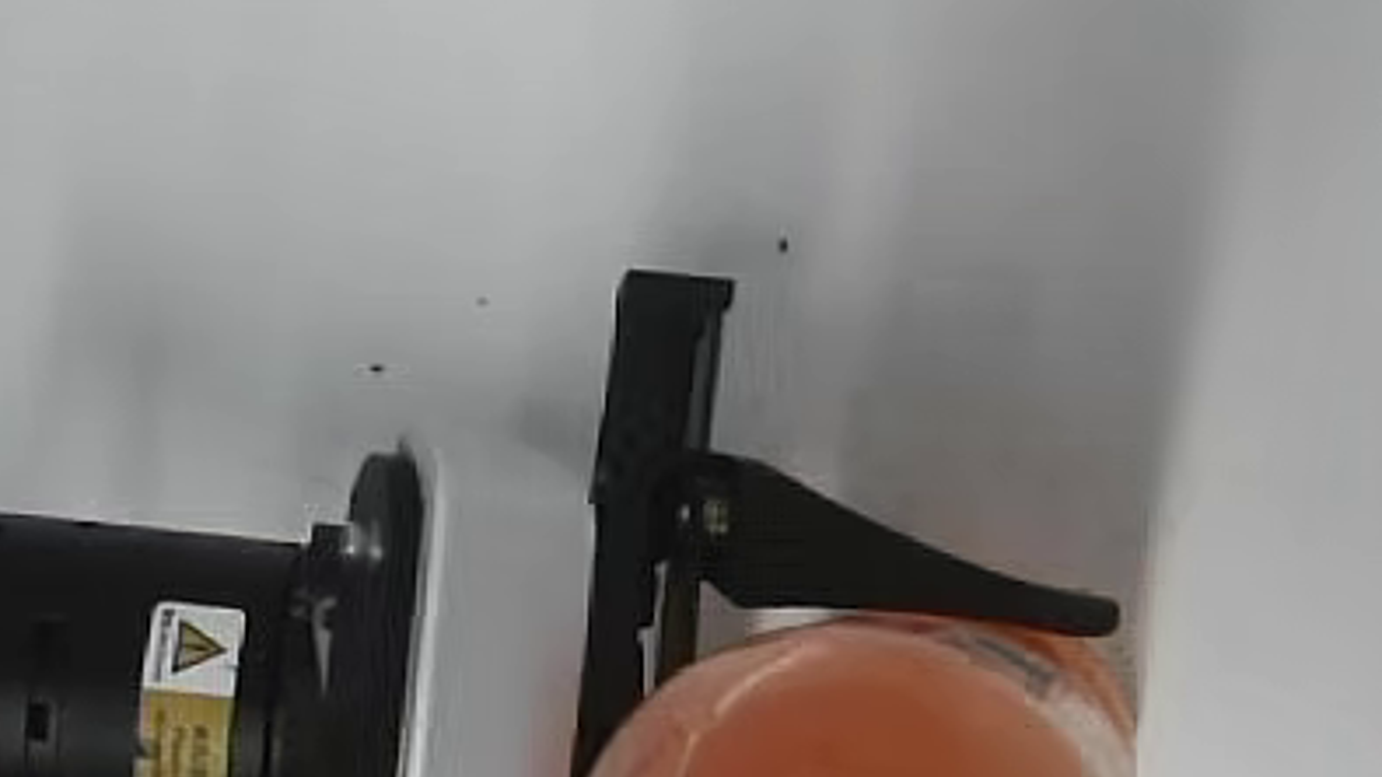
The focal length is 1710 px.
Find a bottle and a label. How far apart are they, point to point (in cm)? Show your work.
Bottle: at (960, 740), depth ~ 17.6 cm
Label: at (190, 673), depth ~ 26.8 cm
Gap in the image plane ~ 9.4 cm
Depth gap = 26.8 - 17.6 = 9.2 cm
Straight-line distance = sqrt(gap in the image plane**2 + depth gap**2) = sqrt(9.4**2 + 9.2**2) = 13.2 cm
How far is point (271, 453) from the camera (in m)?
0.414
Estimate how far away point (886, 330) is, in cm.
36.1
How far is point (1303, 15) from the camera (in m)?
0.329
